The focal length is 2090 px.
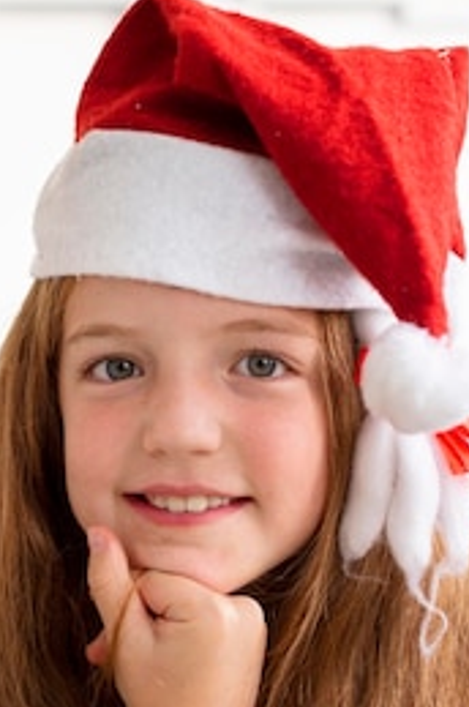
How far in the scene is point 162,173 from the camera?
102cm

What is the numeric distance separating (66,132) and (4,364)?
170 cm

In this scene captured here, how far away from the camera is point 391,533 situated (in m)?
0.99

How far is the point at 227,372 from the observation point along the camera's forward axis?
3.36 feet

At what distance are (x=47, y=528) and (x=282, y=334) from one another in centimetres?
22

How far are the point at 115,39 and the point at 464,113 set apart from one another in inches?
7.3

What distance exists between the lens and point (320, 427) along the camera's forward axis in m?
1.03

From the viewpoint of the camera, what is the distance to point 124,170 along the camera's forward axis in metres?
1.03

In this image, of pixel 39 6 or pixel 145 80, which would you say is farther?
pixel 39 6

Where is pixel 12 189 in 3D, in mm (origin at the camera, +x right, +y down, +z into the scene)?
(-303, -223, 2846)

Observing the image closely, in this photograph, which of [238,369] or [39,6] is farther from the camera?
[39,6]

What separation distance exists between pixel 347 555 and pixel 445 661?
86 mm

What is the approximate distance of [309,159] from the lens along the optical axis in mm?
958

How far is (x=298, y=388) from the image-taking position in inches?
40.1

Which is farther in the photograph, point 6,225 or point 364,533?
point 6,225

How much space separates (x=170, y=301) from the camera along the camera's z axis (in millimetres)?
1013

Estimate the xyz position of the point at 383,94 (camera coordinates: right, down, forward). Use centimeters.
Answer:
(7, -12, 99)

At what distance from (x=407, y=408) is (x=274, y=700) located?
207 millimetres

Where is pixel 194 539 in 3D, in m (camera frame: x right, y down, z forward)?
(-0.02, 0.09, 1.01)

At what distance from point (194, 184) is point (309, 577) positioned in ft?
0.68

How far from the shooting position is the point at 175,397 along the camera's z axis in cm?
99
